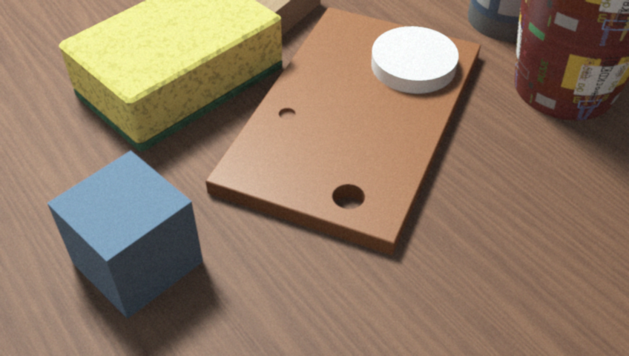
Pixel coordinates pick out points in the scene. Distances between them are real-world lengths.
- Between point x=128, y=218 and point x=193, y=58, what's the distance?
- 0.126m
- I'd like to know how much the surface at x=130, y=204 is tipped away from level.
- 0 degrees
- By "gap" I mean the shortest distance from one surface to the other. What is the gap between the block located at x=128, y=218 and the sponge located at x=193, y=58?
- 0.046m
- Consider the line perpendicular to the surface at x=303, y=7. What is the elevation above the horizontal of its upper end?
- 0 degrees
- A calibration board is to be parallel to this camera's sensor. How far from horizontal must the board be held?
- 42 degrees
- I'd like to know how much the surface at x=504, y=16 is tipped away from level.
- 90 degrees
